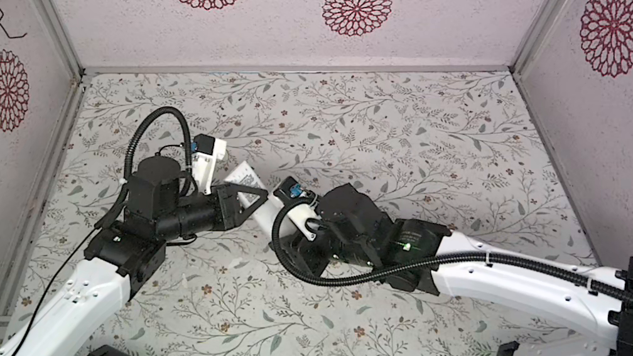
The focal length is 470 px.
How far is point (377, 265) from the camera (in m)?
0.585
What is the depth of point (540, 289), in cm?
47.4
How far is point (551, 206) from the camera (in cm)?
98.6
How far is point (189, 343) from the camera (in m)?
0.814
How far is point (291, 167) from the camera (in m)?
1.047
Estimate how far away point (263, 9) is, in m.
1.144
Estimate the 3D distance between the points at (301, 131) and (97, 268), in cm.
63.9
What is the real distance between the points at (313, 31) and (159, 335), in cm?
76.9
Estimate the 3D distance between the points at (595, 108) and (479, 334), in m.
0.549
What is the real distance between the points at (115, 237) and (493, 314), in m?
0.680
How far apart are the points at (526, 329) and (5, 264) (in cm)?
100.6
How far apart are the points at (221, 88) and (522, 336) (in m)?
0.824
